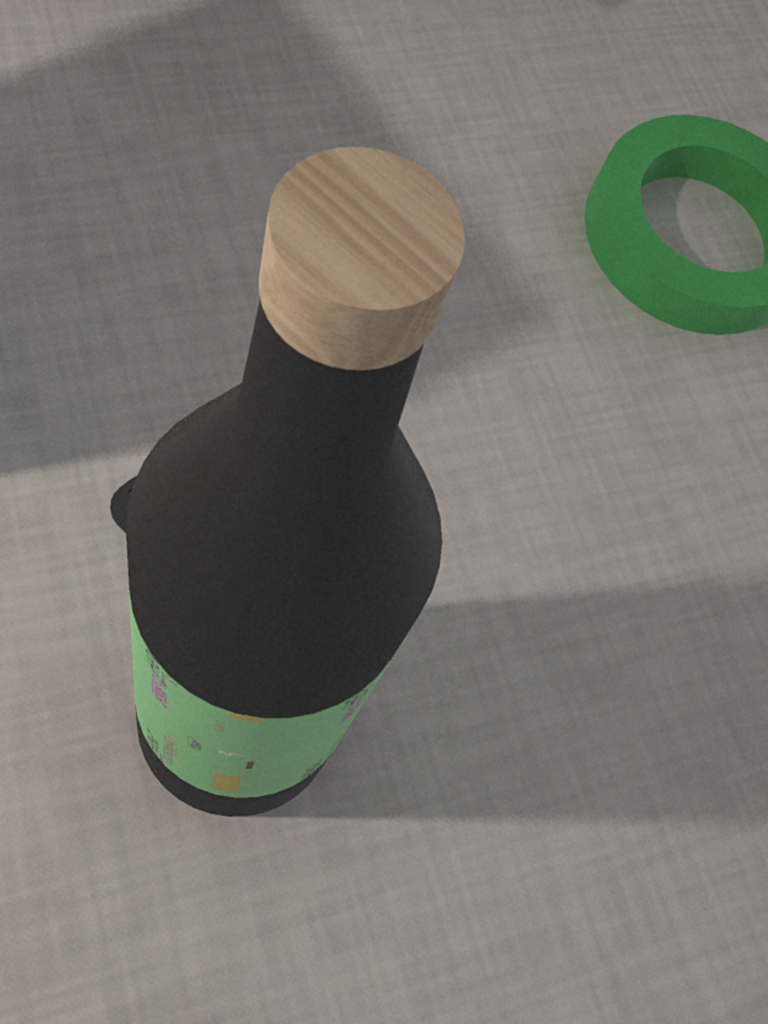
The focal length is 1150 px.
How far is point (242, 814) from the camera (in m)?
0.42
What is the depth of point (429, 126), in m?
0.58
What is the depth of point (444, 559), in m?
0.49
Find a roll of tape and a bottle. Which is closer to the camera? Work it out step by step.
Roll of tape: pixel (646, 255), depth ~ 54.2 cm
Bottle: pixel (294, 496), depth ~ 22.4 cm
Compare the depths: 22.4 < 54.2
Closer to the camera: bottle
